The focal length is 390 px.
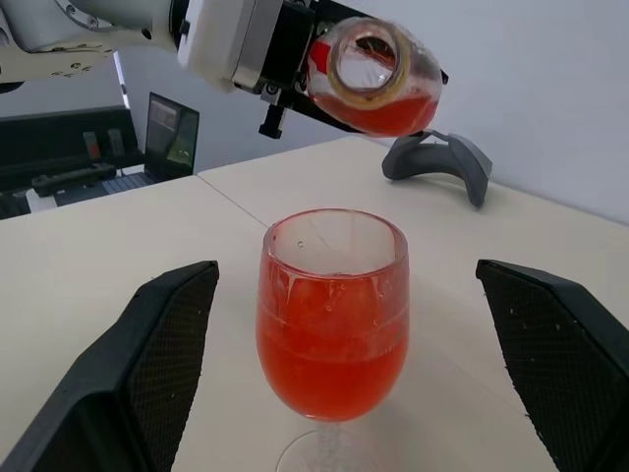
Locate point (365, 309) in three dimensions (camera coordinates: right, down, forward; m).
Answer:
(0.021, 0.028, 0.149)

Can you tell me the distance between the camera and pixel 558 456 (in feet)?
0.230

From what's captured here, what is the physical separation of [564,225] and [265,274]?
507 mm

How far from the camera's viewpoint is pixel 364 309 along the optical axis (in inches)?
5.86

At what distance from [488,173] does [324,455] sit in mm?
431

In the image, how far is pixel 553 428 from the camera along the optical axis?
7.1 cm

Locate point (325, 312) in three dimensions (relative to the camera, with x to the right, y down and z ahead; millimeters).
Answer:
(6, 28, 146)

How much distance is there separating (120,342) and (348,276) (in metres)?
0.095

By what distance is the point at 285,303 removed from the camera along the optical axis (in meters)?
0.152

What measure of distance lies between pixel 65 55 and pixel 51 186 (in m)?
0.794

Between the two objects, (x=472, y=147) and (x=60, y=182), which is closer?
(x=472, y=147)

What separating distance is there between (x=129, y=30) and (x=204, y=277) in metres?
0.187

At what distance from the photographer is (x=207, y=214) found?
542 millimetres

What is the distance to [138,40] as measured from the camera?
0.711 ft

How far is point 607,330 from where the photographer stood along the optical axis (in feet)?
0.209

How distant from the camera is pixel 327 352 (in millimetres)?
149

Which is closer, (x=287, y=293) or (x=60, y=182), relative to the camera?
(x=287, y=293)

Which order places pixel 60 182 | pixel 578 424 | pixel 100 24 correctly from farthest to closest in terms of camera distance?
pixel 60 182
pixel 100 24
pixel 578 424

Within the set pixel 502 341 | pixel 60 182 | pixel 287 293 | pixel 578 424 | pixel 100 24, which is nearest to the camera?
pixel 578 424

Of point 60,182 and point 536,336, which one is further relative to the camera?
point 60,182

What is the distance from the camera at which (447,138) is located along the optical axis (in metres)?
0.558

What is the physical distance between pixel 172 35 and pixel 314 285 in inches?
5.83

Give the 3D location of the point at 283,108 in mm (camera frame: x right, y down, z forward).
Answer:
(-14, -67, 200)
